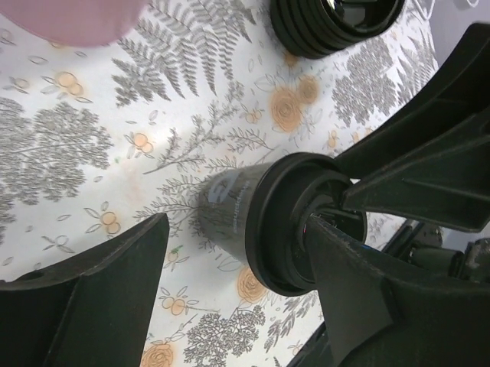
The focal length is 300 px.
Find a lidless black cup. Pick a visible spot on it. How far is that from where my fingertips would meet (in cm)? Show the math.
Where the fingertips would meet: pixel (236, 222), depth ≈ 14.9 cm
Lidless black cup: pixel (256, 208), depth ≈ 16.3 cm
Ahead = object depth - fingertip depth = 16.3 - 14.9 = 1.4 cm
Right of the fingertips ≈ 1.1 cm
Down from the fingertips ≈ -0.6 cm
Straight-line distance = √(ahead² + right² + down²) = √(1.4² + 1.1² + (-0.6)²) = 1.9 cm
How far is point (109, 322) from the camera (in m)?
0.08
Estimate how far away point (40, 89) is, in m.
0.19
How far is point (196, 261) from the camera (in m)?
0.25
